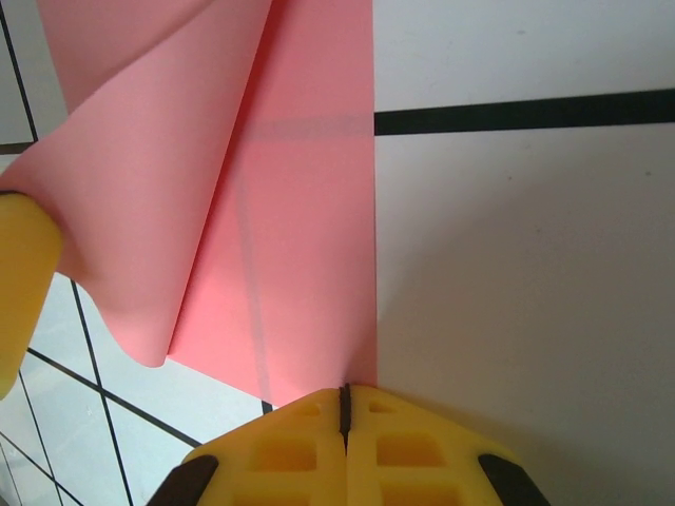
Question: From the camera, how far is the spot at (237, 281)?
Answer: 0.105 m

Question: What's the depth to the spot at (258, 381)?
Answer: 0.112 m

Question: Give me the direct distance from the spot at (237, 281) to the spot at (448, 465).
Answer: 0.066 m

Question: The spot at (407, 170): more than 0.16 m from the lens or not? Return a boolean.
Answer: False

